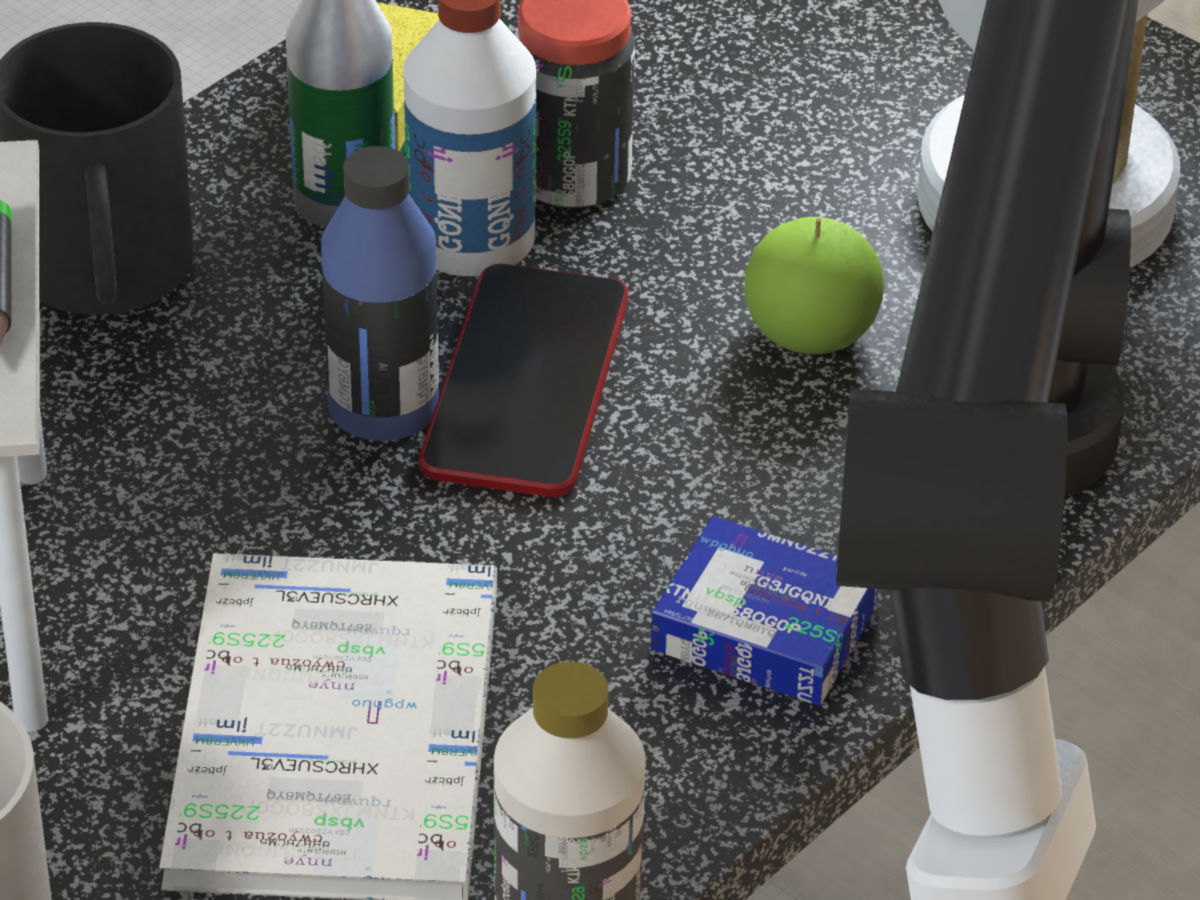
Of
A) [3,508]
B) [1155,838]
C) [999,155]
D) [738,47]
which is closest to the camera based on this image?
[999,155]

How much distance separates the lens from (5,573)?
1625 millimetres

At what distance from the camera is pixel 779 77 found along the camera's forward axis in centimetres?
204.6

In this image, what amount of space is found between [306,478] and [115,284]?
13.5 centimetres

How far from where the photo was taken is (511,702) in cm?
170.8

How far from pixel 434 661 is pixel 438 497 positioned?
0.12 m

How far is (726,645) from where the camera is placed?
1709mm

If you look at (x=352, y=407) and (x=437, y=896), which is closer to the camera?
(x=437, y=896)

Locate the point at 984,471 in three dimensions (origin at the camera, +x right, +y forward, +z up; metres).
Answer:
(0.135, 1.353, -0.008)

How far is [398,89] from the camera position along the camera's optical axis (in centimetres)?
197.5

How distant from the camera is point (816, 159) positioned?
6.547 feet

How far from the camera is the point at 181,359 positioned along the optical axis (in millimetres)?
1873

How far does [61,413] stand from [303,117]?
0.20 metres

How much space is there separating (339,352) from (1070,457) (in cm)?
34.5

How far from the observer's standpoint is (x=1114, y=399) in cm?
181.0

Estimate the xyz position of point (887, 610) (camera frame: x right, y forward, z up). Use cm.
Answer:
(13.1, 175.4, -7.3)

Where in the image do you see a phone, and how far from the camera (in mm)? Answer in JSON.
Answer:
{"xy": [525, 380], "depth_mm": 1853}

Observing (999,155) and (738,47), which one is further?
(738,47)
